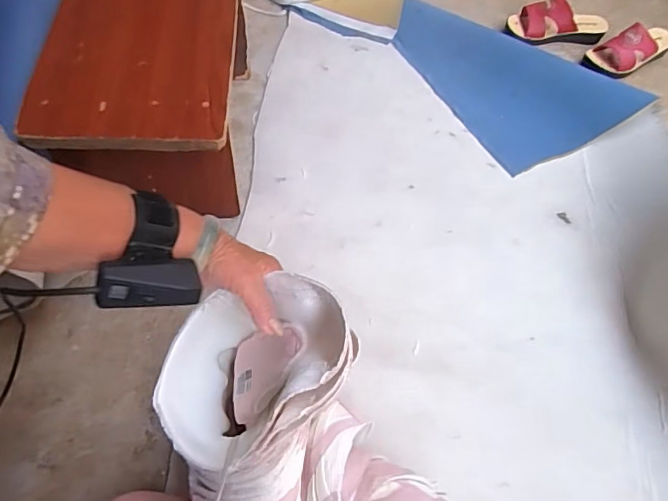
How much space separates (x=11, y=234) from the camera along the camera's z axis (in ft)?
0.986

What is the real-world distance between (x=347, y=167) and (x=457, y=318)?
334 mm

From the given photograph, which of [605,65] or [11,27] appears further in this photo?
[605,65]

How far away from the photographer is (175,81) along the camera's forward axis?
637mm

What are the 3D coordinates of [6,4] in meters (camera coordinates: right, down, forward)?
(-0.481, -0.362, 0.730)

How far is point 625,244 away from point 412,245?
347 mm

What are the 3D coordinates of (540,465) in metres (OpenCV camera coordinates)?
(0.281, 0.292, 0.673)

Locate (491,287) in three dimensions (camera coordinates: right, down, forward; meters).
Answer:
(0.253, 0.060, 0.790)

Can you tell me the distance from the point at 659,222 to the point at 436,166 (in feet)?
1.223

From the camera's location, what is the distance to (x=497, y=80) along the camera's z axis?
0.983 meters

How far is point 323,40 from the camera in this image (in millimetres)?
1080

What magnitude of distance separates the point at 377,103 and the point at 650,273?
558 millimetres

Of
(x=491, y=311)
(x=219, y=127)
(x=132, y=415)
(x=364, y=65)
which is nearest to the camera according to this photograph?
(x=219, y=127)

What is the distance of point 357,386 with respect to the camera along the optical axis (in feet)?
2.307

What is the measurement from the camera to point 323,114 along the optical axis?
0.965 metres

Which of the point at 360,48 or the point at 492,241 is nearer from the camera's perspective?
the point at 492,241

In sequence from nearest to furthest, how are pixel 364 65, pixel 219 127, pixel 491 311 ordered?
pixel 219 127
pixel 491 311
pixel 364 65

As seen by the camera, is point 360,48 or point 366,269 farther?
point 360,48

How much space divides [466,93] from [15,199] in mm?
887

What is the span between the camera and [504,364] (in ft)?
2.416

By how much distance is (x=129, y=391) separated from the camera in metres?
0.700

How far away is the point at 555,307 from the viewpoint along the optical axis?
0.778 metres

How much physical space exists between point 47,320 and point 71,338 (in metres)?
0.049
